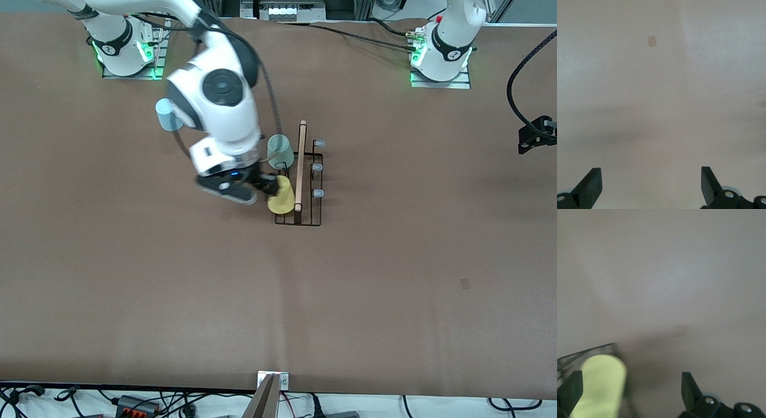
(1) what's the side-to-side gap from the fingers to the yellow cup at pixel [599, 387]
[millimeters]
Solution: Left 44 mm
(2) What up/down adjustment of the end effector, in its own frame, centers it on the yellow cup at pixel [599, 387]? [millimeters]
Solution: Down 36 mm
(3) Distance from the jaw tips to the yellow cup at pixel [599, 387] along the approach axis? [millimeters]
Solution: Roughly 41 mm
